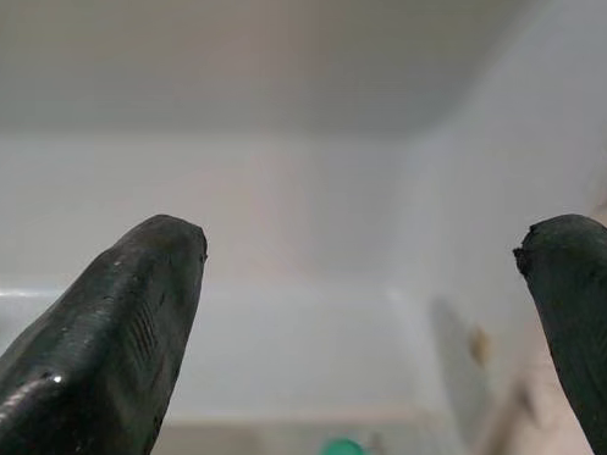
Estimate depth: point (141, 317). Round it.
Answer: 7 centimetres.
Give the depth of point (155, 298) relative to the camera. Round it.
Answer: 7 centimetres.
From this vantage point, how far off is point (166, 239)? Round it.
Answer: 8 centimetres.
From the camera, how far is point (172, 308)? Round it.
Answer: 8 centimetres.
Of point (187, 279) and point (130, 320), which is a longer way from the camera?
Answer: Point (187, 279).
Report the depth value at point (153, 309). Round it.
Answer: 7 centimetres.
